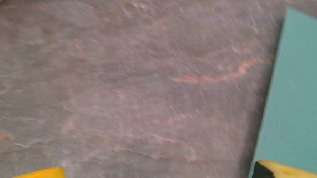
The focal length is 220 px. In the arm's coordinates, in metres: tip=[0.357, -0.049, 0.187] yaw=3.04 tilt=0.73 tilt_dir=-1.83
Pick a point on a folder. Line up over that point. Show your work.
Folder: at (308, 113)
Spot straight below the gripper: (140, 159)
Gap right in the image: about 0.225 m
Gap up in the image: about 0.056 m
Image right, in the arm's axes = (cos(yaw), sin(yaw)) = (cos(3.04), sin(3.04)) = (-0.995, 0.101)
Image up, in the arm's axes = (-sin(yaw), cos(yaw)) = (-0.101, -0.995)
Move = gap right * image right + gap up * image up = 0.225 * (-0.995, 0.101) + 0.056 * (-0.101, -0.995) = (-0.230, -0.033) m
Target = tip + move = (0.357, -0.049) + (-0.230, -0.033) = (0.127, -0.082) m
Length of the move = sqrt((-0.230)^2 + (-0.033)^2) = 0.232 m
Lined up to begin with (within 0.02 m)? 0.232 >= 0.02, so no
